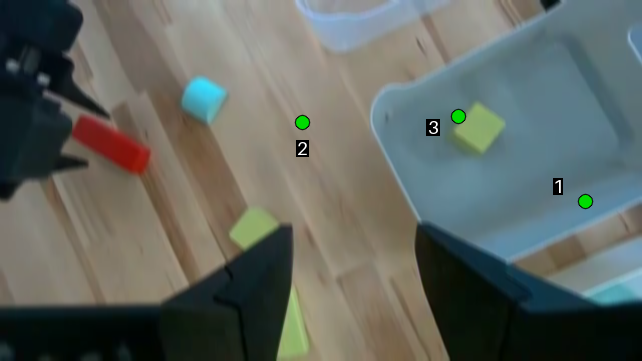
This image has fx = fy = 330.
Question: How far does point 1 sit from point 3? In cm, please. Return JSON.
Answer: {"estimate_cm": 12.1}

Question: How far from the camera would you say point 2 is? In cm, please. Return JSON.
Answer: {"estimate_cm": 31.1}

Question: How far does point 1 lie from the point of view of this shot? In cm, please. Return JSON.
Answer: {"estimate_cm": 26.1}

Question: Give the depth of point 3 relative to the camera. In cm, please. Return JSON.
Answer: {"estimate_cm": 29.1}

